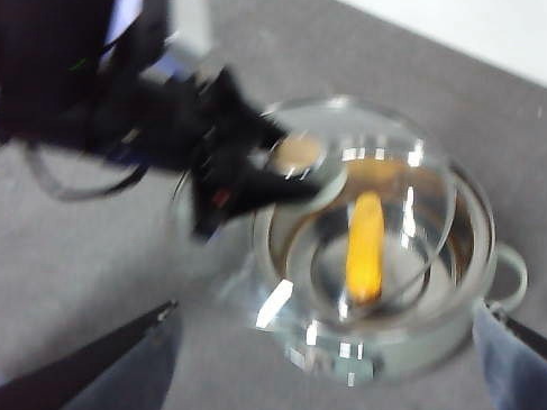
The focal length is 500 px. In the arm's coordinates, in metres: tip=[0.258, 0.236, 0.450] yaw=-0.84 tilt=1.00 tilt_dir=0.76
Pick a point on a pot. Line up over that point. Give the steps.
Pot: at (419, 337)
Going straight down, the gripper lands: below the image
Offset right in the image: about 0.060 m
Offset up in the image: about 0.122 m
Image right, in the arm's axes = (cos(yaw), sin(yaw)) = (cos(-0.84), sin(-0.84)) = (0.667, -0.745)
Image up, in the arm's axes = (-sin(yaw), cos(yaw)) = (0.745, 0.667)
Move = offset right * image right + offset up * image up = 0.060 * (0.667, -0.745) + 0.122 * (0.745, 0.667) = (0.131, 0.037) m
New position = tip + move = (0.258, 0.236) + (0.131, 0.037) = (0.389, 0.273) m
Distance to move = sqrt(0.131^2 + 0.037^2) = 0.136 m
Lined up already (within 0.02 m)? 0.136 >= 0.02, so no
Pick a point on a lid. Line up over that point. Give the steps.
Lid: at (419, 208)
Going straight down, the gripper lands: below the image
Offset right in the image: about 0.079 m
Offset up in the image: about 0.288 m
Image right, in the arm's axes = (cos(yaw), sin(yaw)) = (cos(-0.84), sin(-0.84)) = (0.667, -0.745)
Image up, in the arm's axes = (-sin(yaw), cos(yaw)) = (0.745, 0.667)
Move = offset right * image right + offset up * image up = 0.079 * (0.667, -0.745) + 0.288 * (0.745, 0.667) = (0.267, 0.133) m
New position = tip + move = (0.258, 0.236) + (0.267, 0.133) = (0.525, 0.369) m
Distance to move = sqrt(0.267^2 + 0.133^2) = 0.298 m
Lined up already (within 0.02 m)? 0.298 >= 0.02, so no
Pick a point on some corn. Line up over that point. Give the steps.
Corn: at (365, 248)
Going straight down, the gripper lands: below the image
Offset right in the image: about 0.018 m
Offset up in the image: about 0.238 m
Image right, in the arm's axes = (cos(yaw), sin(yaw)) = (cos(-0.84), sin(-0.84)) = (0.667, -0.745)
Image up, in the arm's axes = (-sin(yaw), cos(yaw)) = (0.745, 0.667)
Move = offset right * image right + offset up * image up = 0.018 * (0.667, -0.745) + 0.238 * (0.745, 0.667) = (0.189, 0.145) m
New position = tip + move = (0.258, 0.236) + (0.189, 0.145) = (0.447, 0.381) m
Distance to move = sqrt(0.189^2 + 0.145^2) = 0.238 m
Lined up already (within 0.02 m)? 0.238 >= 0.02, so no
